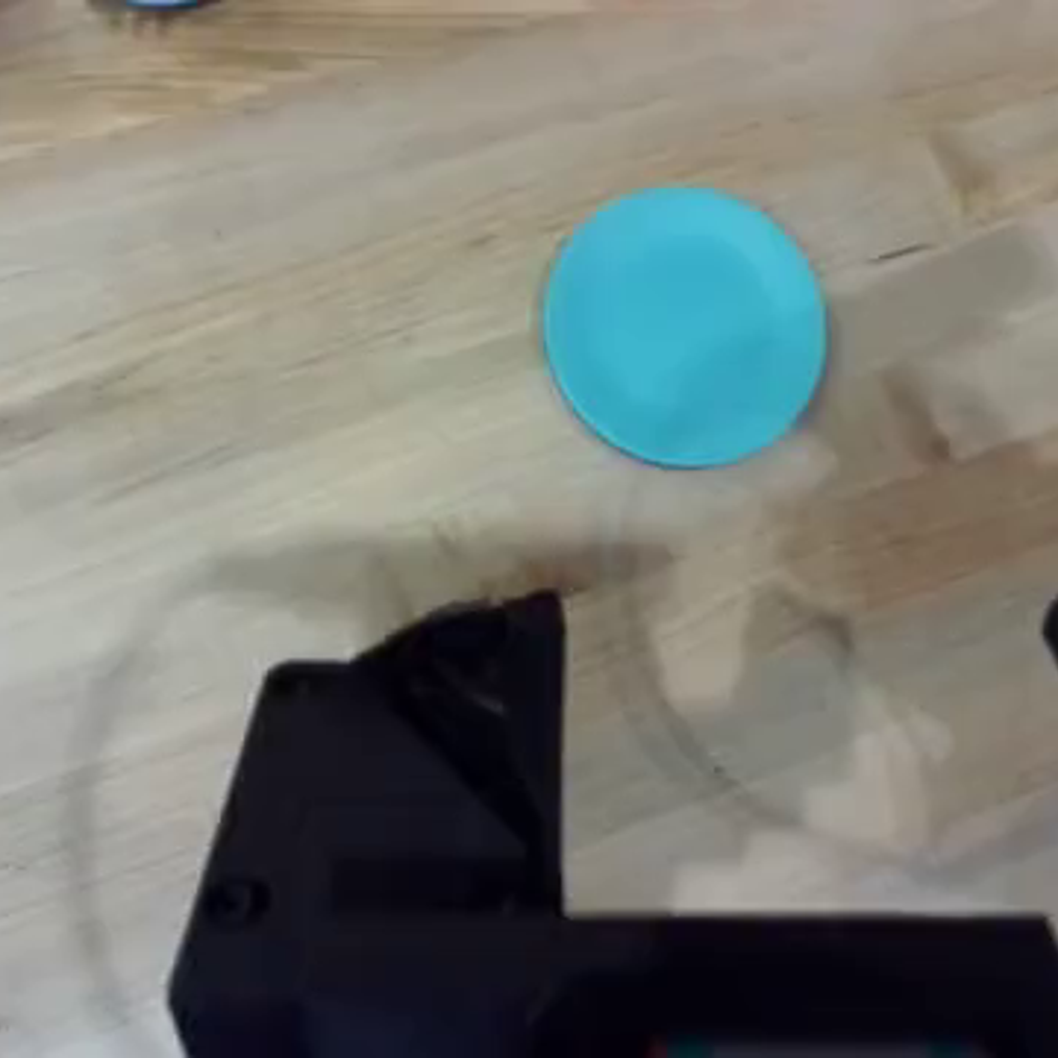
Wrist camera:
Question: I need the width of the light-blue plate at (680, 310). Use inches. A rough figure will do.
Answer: Just about 5 in.

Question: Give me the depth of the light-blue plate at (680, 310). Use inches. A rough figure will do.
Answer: The light-blue plate at (680, 310) sits about 17 in away.

